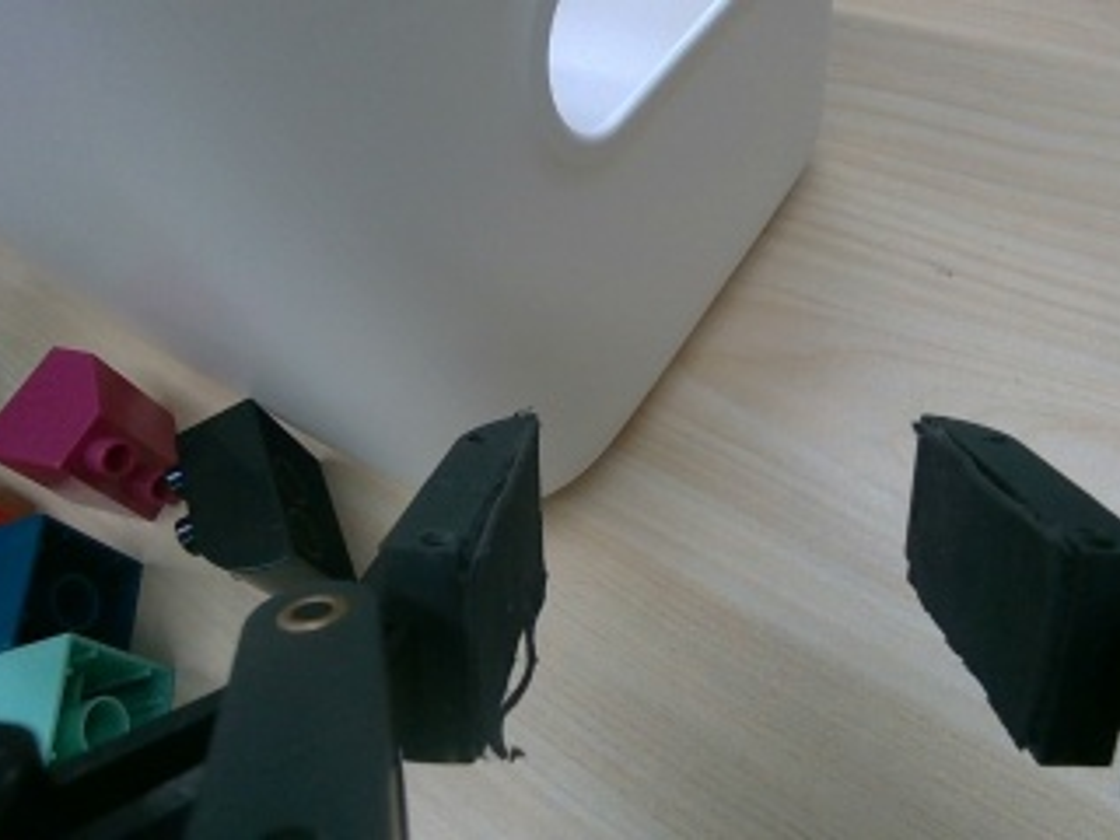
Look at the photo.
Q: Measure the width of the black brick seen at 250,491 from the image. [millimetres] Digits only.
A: 34
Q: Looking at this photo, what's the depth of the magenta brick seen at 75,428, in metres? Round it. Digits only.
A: 0.18
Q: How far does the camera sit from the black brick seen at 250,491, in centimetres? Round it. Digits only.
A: 16
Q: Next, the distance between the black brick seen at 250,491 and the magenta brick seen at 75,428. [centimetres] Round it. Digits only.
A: 6
